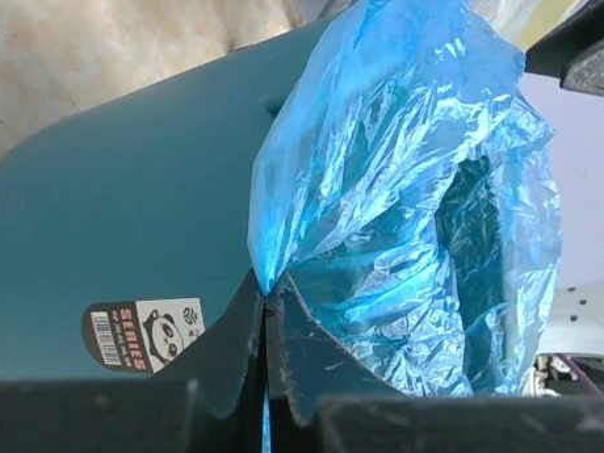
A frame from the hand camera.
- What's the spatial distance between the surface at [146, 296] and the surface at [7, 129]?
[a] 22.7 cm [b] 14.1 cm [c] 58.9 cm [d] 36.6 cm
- a
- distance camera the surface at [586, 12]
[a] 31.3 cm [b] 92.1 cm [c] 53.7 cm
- a
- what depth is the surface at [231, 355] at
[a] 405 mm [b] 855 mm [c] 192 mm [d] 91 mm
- d
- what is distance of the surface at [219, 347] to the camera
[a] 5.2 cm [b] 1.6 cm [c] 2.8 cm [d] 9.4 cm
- d
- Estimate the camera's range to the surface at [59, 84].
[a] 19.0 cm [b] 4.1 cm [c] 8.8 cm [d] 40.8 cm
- d
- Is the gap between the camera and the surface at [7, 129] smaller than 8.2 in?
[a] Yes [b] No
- b
